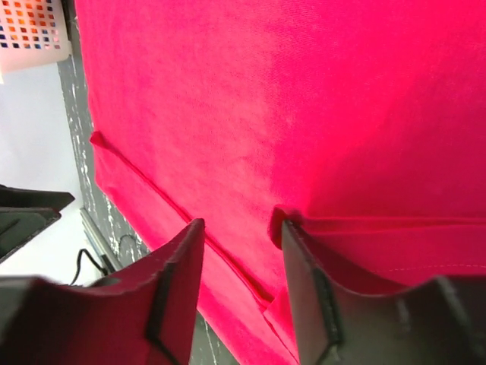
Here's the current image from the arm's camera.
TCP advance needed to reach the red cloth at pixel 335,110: 3.1 cm
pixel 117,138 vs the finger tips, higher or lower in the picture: higher
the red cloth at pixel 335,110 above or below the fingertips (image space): above
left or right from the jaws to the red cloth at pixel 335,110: right
